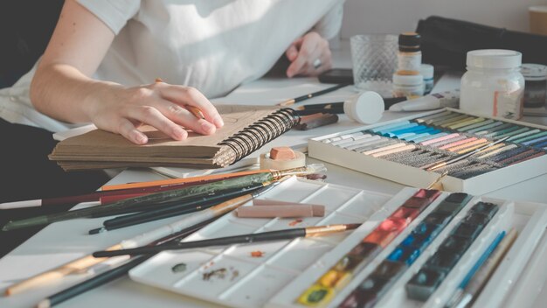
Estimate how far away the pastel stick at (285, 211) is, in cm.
64.4
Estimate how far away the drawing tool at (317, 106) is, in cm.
105.9
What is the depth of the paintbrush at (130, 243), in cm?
60.8
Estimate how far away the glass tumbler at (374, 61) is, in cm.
126.6
